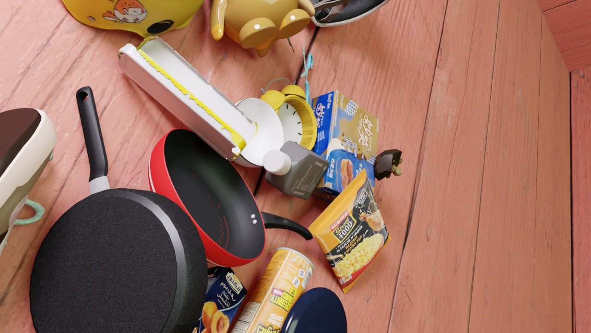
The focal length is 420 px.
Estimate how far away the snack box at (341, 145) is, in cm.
87.3
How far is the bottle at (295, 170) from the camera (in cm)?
71.0
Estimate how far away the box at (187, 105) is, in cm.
59.0
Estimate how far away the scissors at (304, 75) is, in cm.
84.1
